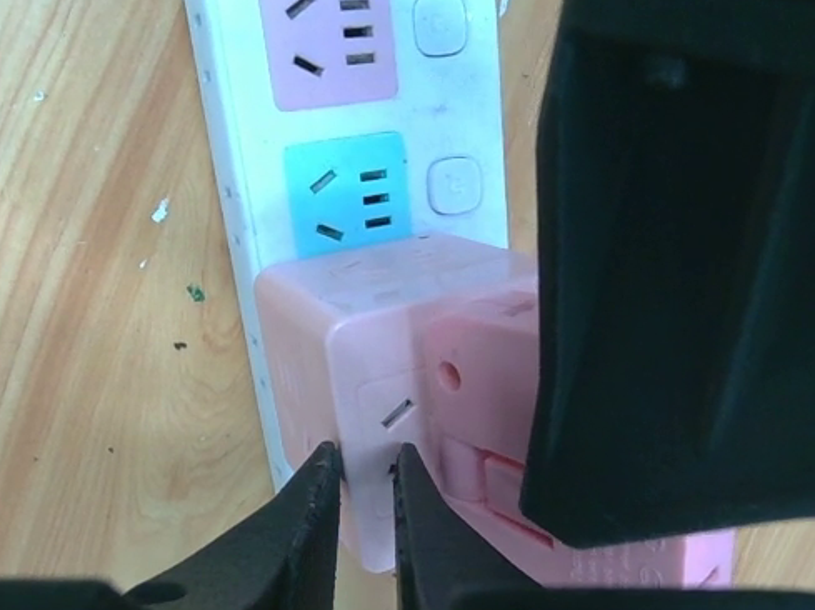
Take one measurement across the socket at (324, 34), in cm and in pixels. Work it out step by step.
Physical span ≈ 3.2 cm
Edge pixels: (265, 40), (392, 29)
Apparent span = √((392 - 265)² + (40 - 29)²) = 127 px
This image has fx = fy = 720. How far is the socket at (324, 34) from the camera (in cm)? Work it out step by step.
Depth = focal length × physical span / apparent span = 720 × 3.2 / 127 = 18.1 cm
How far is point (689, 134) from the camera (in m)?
0.07
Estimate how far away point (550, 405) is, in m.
0.10
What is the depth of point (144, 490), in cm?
22.0
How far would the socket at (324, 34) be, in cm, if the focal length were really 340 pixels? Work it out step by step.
Depth = focal length × physical span / apparent span = 340 × 3.2 / 127 = 8.6 cm
